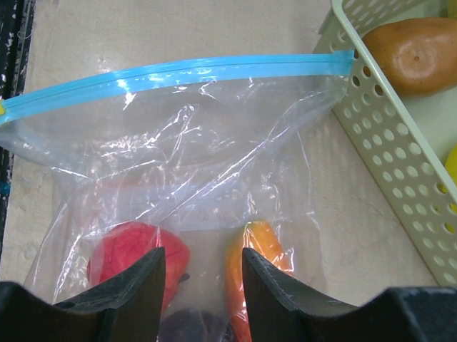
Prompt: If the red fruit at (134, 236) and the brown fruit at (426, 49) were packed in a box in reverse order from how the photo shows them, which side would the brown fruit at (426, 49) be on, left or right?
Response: left

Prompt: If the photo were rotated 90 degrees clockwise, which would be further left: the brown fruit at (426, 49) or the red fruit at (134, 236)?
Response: the red fruit

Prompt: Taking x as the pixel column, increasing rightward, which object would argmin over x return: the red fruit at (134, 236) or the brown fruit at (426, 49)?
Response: the red fruit

